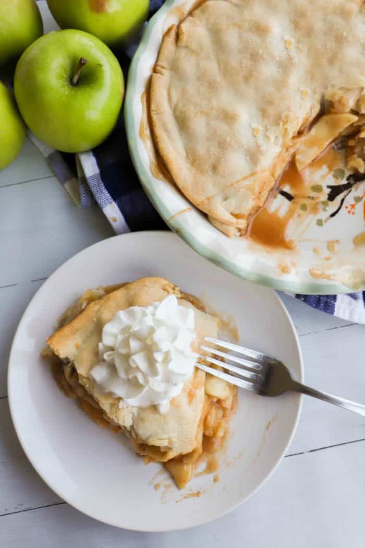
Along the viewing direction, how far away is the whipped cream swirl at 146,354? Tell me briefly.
Looks like 51.7 centimeters.
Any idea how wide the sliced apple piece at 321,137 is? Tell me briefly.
Best guess: 1.7 centimeters.
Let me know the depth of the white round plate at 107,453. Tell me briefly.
55.1 centimeters from the camera.
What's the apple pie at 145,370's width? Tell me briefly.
About 10.5 centimeters across.
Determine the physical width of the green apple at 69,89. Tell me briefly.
I'd estimate 7.9 centimeters.
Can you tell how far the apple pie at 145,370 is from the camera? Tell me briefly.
I'd say 51.6 centimeters.
